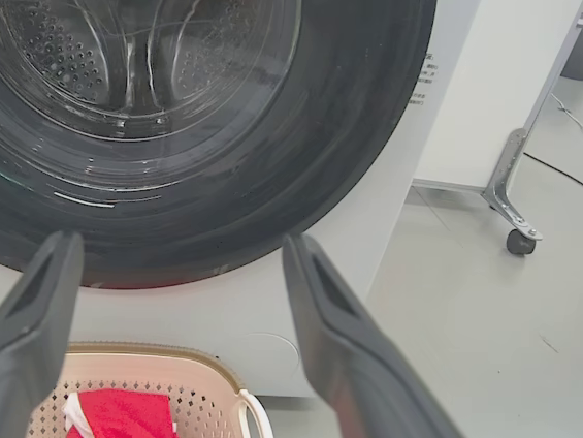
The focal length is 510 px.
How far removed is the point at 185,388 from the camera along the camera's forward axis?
1.560ft

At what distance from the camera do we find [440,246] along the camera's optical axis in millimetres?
1142

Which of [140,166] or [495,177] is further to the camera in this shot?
[495,177]

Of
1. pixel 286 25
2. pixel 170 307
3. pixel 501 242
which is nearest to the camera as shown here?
pixel 286 25

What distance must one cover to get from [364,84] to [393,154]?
0.099 metres

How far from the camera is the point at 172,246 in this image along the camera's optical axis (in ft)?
1.365

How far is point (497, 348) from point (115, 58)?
79.1cm

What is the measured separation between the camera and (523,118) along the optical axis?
111.6cm

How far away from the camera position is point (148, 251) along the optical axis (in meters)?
0.413

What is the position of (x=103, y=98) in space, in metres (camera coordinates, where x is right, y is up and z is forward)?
(-0.154, 0.100, 0.396)

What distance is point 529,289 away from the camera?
1.117m

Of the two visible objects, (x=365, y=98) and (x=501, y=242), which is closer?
(x=365, y=98)

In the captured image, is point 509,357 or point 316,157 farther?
point 509,357

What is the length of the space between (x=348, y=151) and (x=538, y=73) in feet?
2.733

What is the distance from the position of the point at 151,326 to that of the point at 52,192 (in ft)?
0.669

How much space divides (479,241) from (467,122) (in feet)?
0.914

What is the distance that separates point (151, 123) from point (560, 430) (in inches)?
29.38

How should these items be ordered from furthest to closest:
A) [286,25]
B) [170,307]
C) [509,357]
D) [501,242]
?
[501,242], [509,357], [170,307], [286,25]

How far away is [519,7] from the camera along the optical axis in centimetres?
99.5

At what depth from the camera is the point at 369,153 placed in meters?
0.400

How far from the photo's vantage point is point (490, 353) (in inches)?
35.38

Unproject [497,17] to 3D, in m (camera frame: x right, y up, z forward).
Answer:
(0.379, 0.376, 0.996)

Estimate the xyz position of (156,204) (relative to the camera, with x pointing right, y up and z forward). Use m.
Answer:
(-0.109, 0.012, 0.400)
